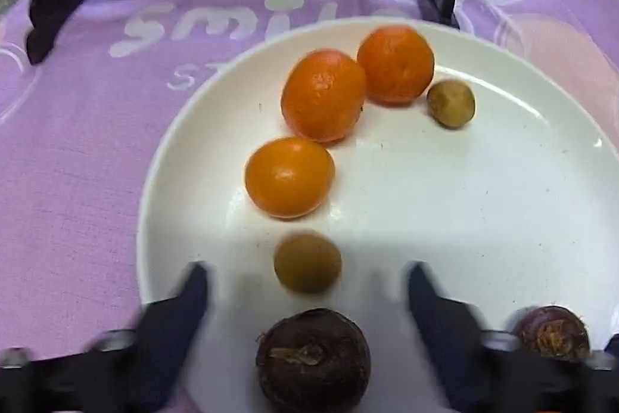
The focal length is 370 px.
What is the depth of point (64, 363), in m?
0.063
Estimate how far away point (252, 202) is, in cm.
17.1
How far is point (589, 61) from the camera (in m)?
0.235
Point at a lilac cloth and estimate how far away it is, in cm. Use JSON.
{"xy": [2, 241], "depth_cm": 15.4}
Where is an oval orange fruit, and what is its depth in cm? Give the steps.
Location: (290, 174)
Opposite edges: (247, 162), (327, 192)
Size in pixels = sqrt((327 - 247)**2 + (192 - 162)**2) = 85 px
Real size ~ 3.6 cm
Depth = focal length * real size / size in pixels = 370 * 3.6 / 85 = 15.7 cm
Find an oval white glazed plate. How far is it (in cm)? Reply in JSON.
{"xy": [522, 208], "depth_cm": 17.3}
